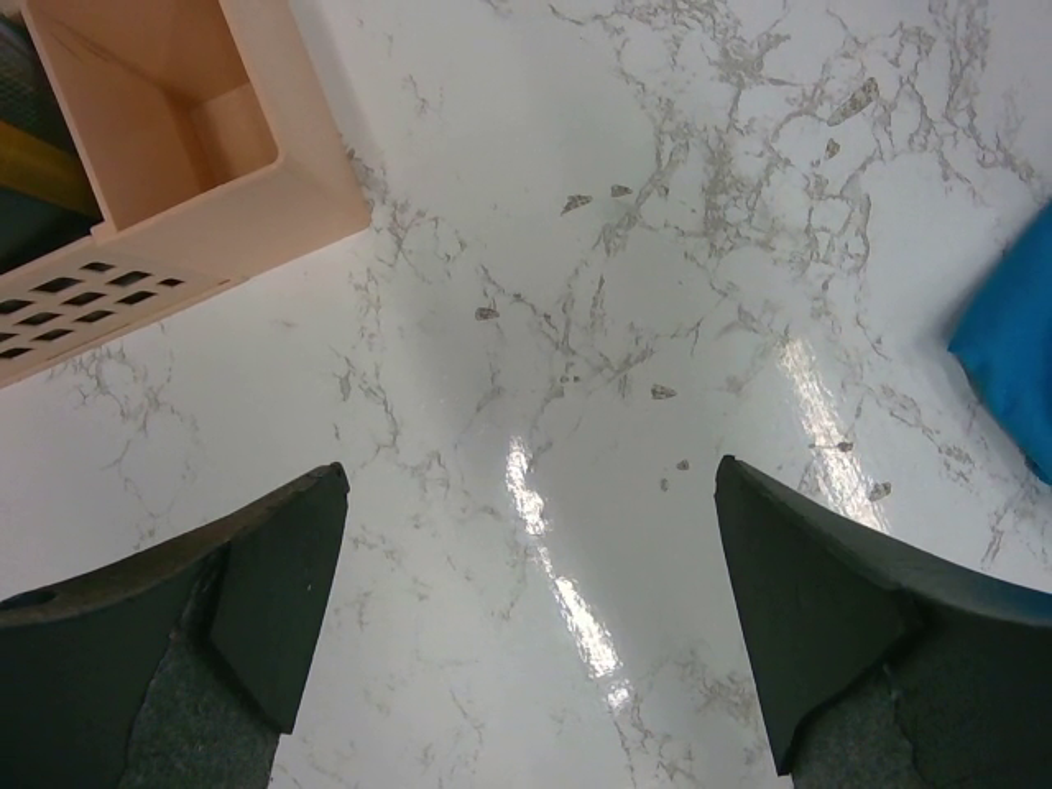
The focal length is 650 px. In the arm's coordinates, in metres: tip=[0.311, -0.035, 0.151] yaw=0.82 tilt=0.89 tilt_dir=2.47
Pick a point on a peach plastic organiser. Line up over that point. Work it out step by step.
Peach plastic organiser: at (191, 99)
Spot straight below the gripper: (564, 438)
Gap right in the picture ≈ -0.164 m
Gap up in the picture ≈ 0.154 m
Picture right, in the arm's axes = (cos(yaw), sin(yaw)) = (cos(0.82), sin(0.82)) = (0.682, 0.731)
Picture up, in the arm's axes = (-sin(yaw), cos(yaw)) = (-0.731, 0.682)
Move = gap right × picture right + gap up × picture up = -0.164 × (0.682, 0.731) + 0.154 × (-0.731, 0.682) = (-0.224, -0.015) m
New position = tip + move = (0.311, -0.035) + (-0.224, -0.015) = (0.087, -0.050) m
Length of the move = √((-0.224)² + (-0.015)²) = 0.225 m
Lined up before moving (within 0.02 m)? 0.225 ≥ 0.02, so no
